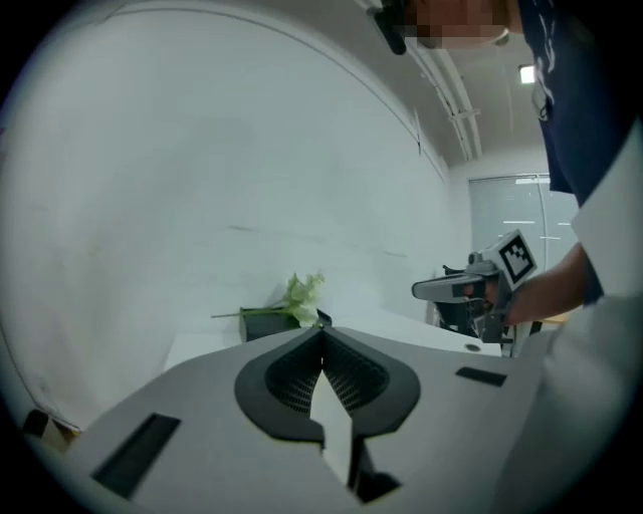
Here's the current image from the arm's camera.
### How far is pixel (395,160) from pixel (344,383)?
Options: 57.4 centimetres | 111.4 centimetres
111.4 centimetres

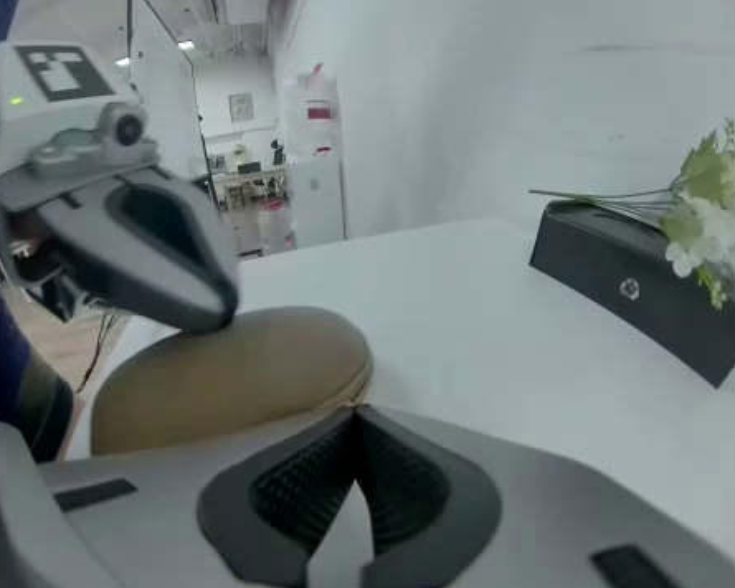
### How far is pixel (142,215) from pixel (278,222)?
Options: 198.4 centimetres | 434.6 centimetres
198.4 centimetres

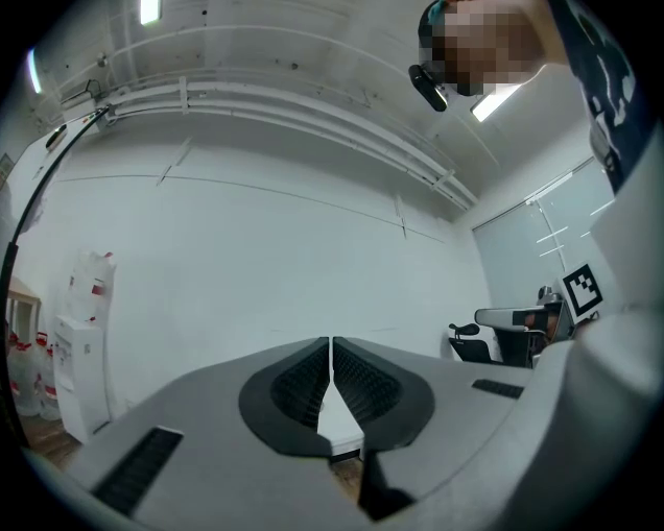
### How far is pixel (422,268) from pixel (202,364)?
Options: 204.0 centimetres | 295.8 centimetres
204.0 centimetres

